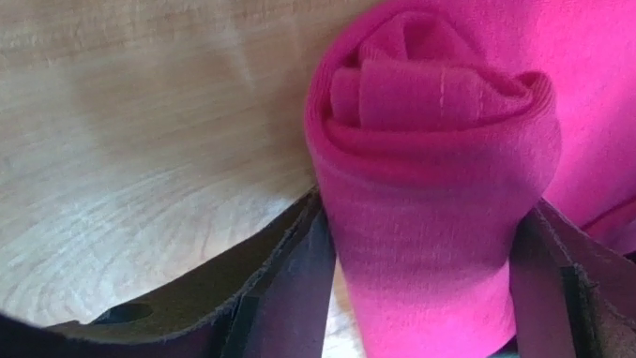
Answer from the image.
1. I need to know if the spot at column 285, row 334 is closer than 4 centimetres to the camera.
No
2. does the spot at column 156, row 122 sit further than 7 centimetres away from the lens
Yes
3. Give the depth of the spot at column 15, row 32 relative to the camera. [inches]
4.1 inches
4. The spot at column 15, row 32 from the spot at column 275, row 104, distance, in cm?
4.8 centimetres
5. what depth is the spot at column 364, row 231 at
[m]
0.127 metres
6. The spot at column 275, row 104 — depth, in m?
0.132 metres
